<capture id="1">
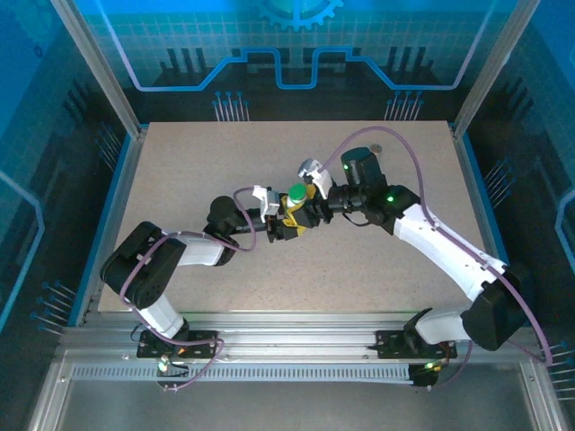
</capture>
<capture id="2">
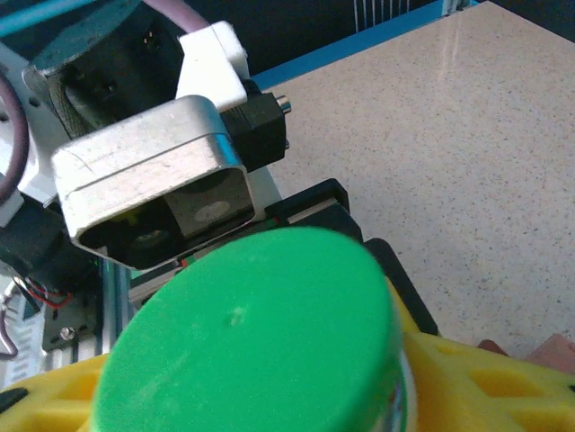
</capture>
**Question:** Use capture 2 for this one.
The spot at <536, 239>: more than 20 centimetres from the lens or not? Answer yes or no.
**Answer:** yes

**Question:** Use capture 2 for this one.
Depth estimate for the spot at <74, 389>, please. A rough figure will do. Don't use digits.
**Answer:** seven centimetres

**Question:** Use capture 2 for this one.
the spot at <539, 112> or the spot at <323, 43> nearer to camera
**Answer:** the spot at <539, 112>

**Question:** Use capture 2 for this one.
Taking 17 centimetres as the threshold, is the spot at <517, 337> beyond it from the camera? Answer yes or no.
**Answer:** yes

